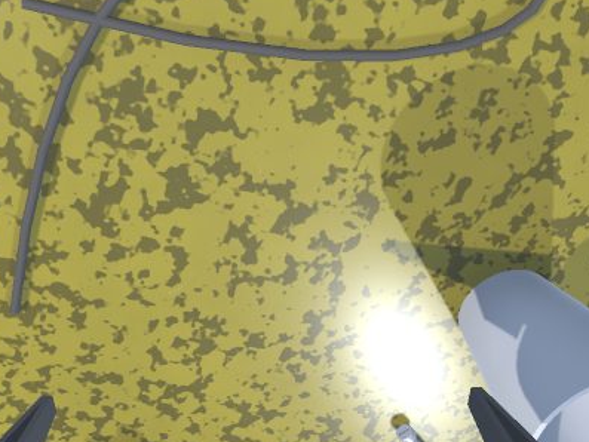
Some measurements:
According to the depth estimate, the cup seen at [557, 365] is 22.1 cm from the camera.
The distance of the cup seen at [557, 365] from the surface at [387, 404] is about 12.8 cm.
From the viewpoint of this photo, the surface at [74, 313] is 25.6 cm away.
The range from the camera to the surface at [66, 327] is 25.9 cm.
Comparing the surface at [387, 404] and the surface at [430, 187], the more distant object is the surface at [387, 404].
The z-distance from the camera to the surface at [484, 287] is 28.5 cm.
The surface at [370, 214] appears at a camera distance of 25.7 cm.
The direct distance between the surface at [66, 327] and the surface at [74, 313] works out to 1.0 cm.
